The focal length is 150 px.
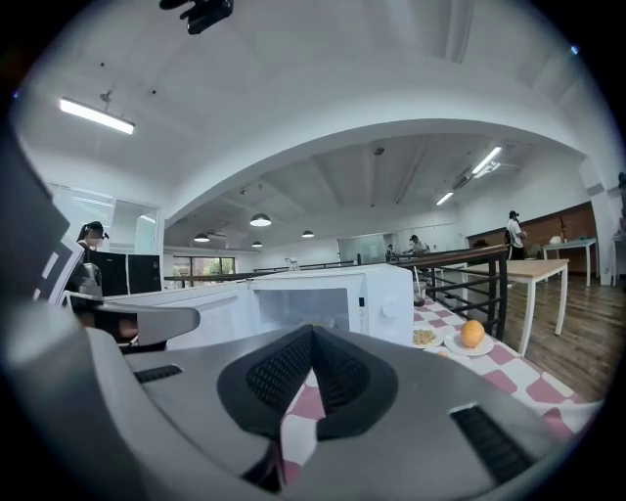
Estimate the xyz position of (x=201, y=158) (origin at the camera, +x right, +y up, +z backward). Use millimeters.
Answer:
(-1651, 1343, -1662)

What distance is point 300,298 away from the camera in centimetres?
63.0

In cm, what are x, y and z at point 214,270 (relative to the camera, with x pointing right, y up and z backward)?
(-331.9, -73.5, -442.8)

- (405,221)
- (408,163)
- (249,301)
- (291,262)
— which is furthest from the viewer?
(405,221)

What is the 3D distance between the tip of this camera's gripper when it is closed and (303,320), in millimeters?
526

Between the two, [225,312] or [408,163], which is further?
[408,163]

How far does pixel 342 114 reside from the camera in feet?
3.502

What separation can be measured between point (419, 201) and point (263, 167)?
4.316 m

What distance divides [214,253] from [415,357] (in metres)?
5.449

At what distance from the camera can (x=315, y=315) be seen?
60.8 centimetres

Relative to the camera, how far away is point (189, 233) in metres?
4.031

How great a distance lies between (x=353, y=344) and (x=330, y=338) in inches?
0.69

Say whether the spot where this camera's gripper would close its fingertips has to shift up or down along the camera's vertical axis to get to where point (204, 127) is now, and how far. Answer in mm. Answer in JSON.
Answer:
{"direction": "up", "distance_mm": 1872}

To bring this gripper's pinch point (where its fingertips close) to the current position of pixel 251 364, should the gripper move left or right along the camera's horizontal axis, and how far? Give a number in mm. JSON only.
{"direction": "left", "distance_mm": 21}

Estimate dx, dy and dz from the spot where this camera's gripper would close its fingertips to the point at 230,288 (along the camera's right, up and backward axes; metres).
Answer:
(-0.207, -0.049, -0.241)

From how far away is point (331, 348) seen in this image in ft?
0.264

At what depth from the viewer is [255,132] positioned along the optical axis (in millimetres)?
1357

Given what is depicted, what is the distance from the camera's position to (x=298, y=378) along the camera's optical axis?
0.274 ft

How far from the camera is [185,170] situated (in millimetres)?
1811

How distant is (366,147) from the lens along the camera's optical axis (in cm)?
218.1

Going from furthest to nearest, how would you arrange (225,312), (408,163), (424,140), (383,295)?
1. (408,163)
2. (424,140)
3. (225,312)
4. (383,295)

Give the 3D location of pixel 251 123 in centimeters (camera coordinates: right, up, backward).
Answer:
(-71.7, 147.3, -135.3)

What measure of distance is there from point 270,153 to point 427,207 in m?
4.435

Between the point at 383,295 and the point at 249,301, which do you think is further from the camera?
the point at 249,301

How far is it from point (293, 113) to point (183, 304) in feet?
5.916

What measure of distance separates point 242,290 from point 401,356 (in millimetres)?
411

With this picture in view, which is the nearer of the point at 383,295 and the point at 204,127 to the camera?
the point at 383,295
